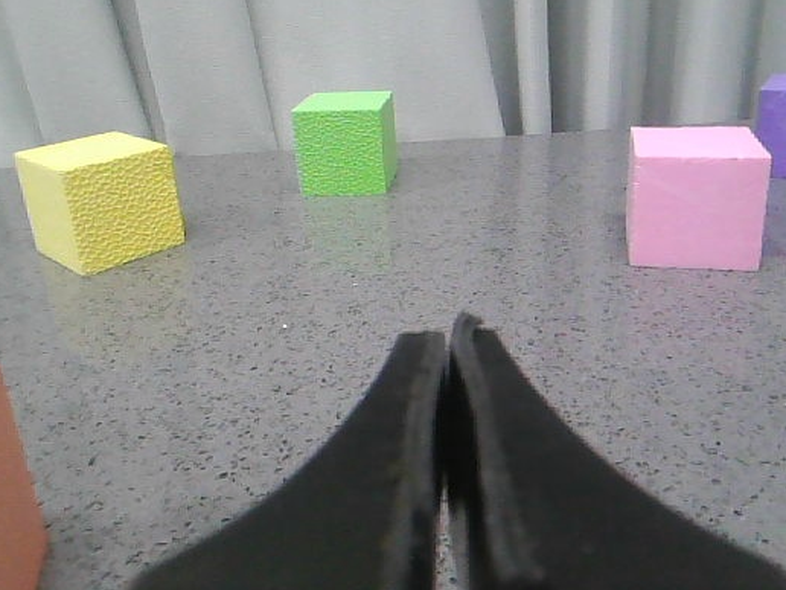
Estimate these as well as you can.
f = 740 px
The width across the yellow cube works out to 8.2cm.
The depth of the yellow cube is 39.9cm.
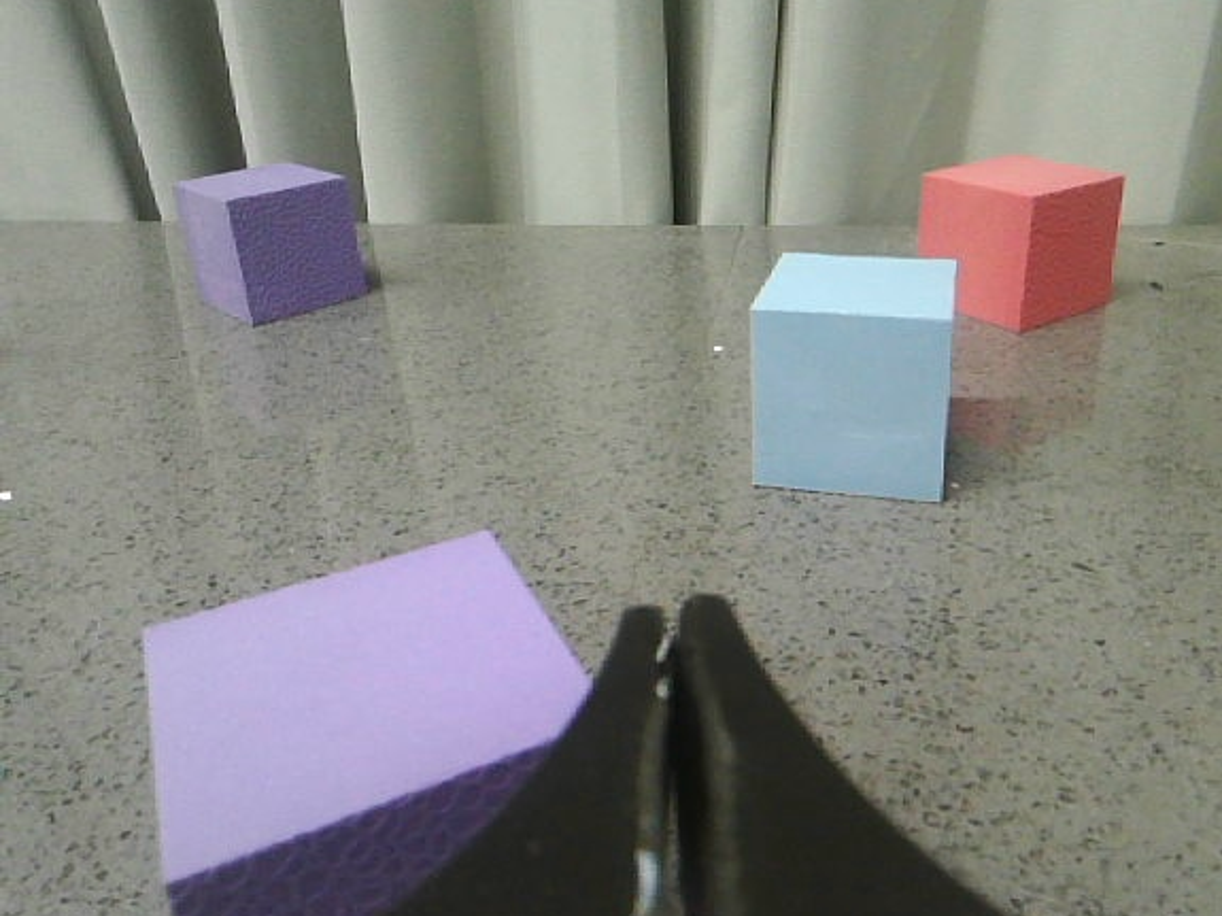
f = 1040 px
The width across the red cube at (1023, 239) works out to 8.5cm.
The depth of the red cube at (1023, 239) is 43.6cm.
